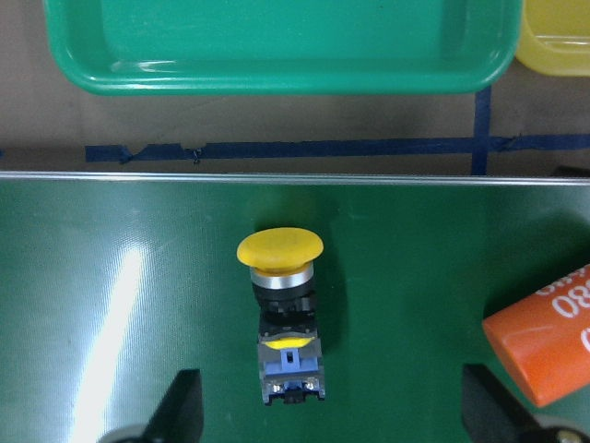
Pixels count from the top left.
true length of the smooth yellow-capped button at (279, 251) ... 1.6 in
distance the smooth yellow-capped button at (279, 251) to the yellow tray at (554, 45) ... 7.7 in
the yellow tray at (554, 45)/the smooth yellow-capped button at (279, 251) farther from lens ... The yellow tray
